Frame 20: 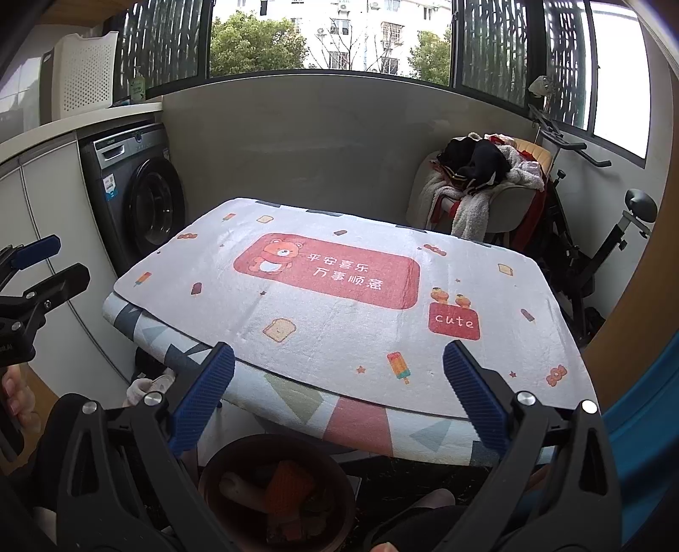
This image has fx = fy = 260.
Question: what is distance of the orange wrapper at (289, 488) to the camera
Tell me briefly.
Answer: Somewhere near 32.2 centimeters.

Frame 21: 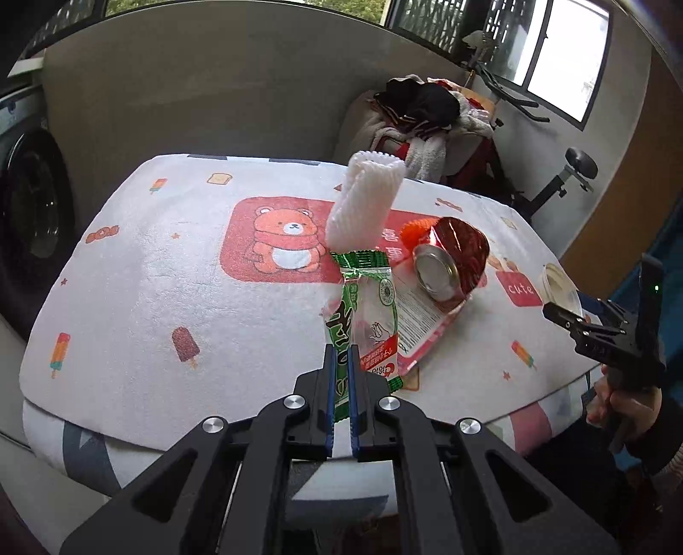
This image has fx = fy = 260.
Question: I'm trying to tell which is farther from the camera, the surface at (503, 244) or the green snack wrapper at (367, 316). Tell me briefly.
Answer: The surface at (503, 244), it's more distant.

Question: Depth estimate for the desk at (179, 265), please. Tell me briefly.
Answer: Somewhere near 26.1 centimeters.

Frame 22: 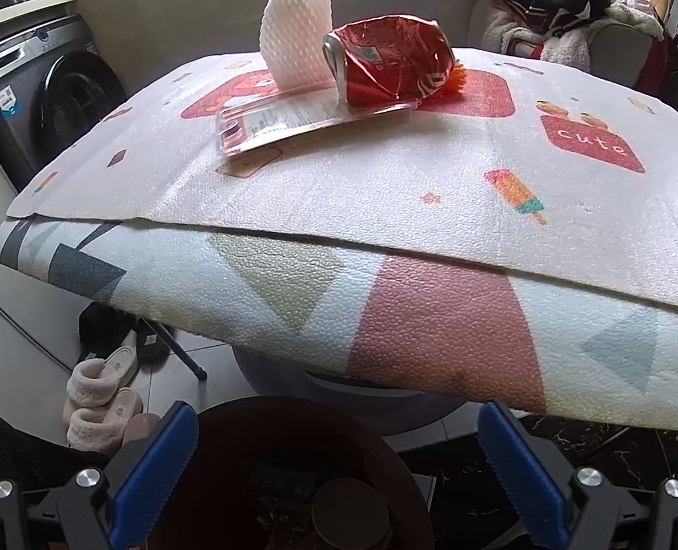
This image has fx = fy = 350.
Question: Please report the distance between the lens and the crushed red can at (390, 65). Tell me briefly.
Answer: The depth is 25.1 centimeters.

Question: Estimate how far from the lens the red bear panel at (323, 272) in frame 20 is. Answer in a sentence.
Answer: The red bear panel at (323, 272) in frame 20 sits about 51.7 centimeters away.

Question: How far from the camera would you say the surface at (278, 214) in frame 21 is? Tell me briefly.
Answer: Depth: 36.1 centimeters.

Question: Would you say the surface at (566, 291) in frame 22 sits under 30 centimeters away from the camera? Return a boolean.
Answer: True

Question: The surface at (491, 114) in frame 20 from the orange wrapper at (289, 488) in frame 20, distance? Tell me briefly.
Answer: Straight line: 188.1 centimeters.

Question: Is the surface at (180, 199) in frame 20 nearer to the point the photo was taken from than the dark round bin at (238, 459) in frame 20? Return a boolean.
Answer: False

